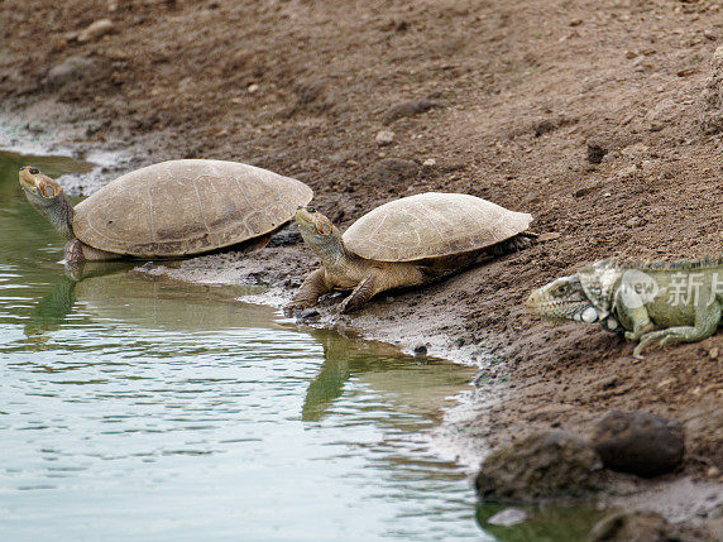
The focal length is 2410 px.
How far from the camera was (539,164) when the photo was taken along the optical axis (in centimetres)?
2000

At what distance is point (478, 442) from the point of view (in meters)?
12.0

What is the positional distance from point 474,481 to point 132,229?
9875 millimetres

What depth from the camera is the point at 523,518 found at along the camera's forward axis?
1023 centimetres

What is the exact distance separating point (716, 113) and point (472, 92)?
607 centimetres

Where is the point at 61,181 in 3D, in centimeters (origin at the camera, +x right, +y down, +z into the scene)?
(-322, -96, 2587)

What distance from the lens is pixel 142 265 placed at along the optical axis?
2095 centimetres

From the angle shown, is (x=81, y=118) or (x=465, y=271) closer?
(x=465, y=271)

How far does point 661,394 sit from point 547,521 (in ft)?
5.67

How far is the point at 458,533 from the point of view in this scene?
10089 millimetres

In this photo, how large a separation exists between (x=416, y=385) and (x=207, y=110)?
1472 centimetres

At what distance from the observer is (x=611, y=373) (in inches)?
497

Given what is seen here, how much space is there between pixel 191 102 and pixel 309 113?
3.13 metres

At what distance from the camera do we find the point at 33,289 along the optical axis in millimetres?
19116

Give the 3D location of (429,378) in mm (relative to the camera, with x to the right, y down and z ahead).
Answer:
(400, 636, 14234)

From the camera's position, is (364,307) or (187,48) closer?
(364,307)

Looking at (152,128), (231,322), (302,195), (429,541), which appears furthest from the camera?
(152,128)

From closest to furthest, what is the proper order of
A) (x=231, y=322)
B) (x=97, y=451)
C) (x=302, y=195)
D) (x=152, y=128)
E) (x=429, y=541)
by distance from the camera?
(x=429, y=541) → (x=97, y=451) → (x=231, y=322) → (x=302, y=195) → (x=152, y=128)

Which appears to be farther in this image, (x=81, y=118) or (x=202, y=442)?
(x=81, y=118)

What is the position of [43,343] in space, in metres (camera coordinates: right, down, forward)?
(-2.12, 0.48, 16.06)

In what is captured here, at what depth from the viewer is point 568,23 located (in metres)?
25.5

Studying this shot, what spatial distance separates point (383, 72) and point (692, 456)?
16243 mm

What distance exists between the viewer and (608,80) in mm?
22015
